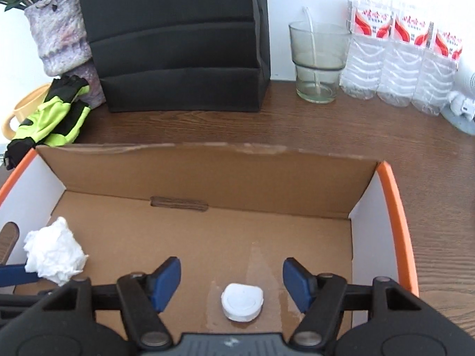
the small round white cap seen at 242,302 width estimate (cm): 2.8
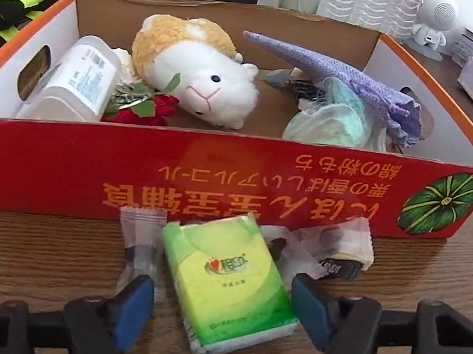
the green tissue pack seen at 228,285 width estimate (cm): 4.9
